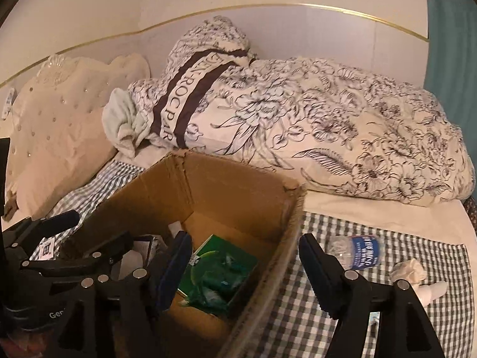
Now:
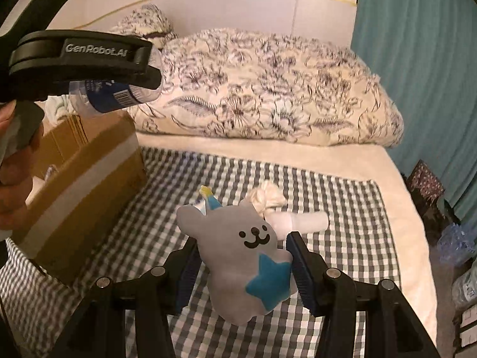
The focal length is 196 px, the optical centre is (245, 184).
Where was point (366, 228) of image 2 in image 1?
[460, 288]
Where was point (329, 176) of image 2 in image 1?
[438, 243]
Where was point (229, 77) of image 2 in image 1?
[358, 129]
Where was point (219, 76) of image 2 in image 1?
[350, 127]
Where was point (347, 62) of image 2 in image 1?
[441, 116]
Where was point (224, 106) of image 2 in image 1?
[360, 166]
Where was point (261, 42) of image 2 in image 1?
[367, 84]
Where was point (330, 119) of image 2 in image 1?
[436, 183]
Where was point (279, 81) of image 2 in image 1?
[400, 139]
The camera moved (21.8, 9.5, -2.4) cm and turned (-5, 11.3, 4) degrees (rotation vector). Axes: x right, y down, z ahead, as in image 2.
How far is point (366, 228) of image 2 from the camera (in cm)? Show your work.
Same point in image 1: (460, 288)
Lens distortion: too large to triangulate
Depth by eye ≈ 29.2 cm
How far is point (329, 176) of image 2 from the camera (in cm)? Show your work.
Same point in image 1: (438, 243)
Lens distortion: too large to triangulate
Depth by eye ≈ 38.1 cm
